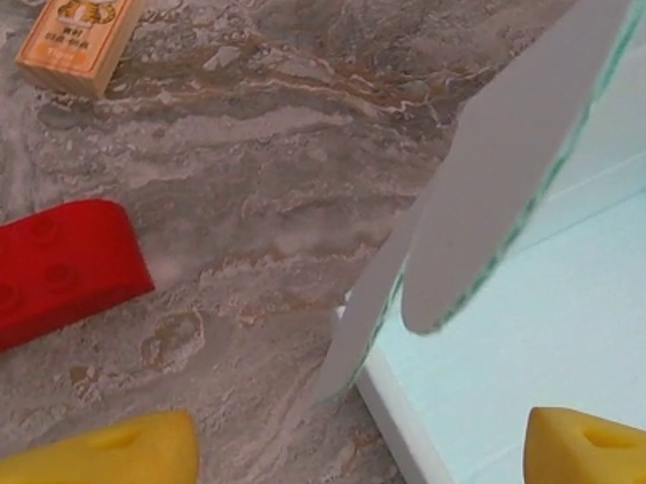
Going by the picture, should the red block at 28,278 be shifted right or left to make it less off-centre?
Right
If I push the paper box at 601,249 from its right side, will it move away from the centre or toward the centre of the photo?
Toward the centre
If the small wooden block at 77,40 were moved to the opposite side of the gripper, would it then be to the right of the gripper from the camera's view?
Yes
